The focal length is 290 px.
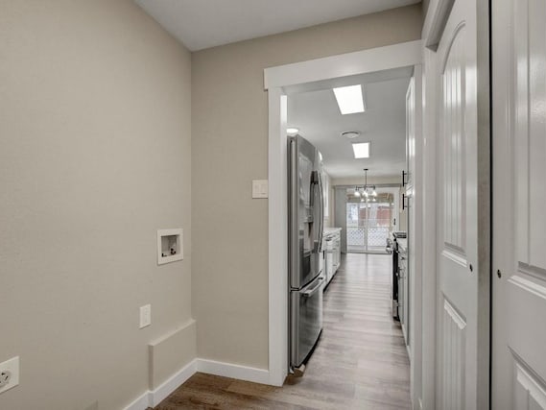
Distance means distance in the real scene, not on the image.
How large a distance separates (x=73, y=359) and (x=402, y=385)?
202cm

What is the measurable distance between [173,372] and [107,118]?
1.68 meters

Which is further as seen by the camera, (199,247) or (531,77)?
(199,247)

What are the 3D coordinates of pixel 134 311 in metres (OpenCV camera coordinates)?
(-0.82, 0.64, 1.76)

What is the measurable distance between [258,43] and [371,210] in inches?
336

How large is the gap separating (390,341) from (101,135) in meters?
2.87

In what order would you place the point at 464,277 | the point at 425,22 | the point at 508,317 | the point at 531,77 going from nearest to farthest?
1. the point at 531,77
2. the point at 508,317
3. the point at 464,277
4. the point at 425,22

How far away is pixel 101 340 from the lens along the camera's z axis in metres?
1.55

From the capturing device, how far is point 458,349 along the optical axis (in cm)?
107

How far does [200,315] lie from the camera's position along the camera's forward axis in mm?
2245

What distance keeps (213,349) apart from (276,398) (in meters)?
0.60

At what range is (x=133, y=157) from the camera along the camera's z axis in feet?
5.80

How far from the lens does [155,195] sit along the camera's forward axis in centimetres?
193

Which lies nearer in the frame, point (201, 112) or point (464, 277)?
point (464, 277)

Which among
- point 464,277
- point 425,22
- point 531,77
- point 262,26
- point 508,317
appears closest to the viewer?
point 531,77

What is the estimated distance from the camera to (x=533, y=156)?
0.62m

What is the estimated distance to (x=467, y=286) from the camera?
0.96 m

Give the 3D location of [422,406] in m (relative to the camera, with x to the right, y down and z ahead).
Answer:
(0.82, 1.10, 1.55)

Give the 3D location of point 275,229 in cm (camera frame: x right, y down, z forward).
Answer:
(2, 17, 202)

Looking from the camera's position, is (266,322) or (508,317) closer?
(508,317)

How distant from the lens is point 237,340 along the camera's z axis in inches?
84.3

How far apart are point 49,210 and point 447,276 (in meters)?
1.80

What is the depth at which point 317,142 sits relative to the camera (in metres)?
4.95
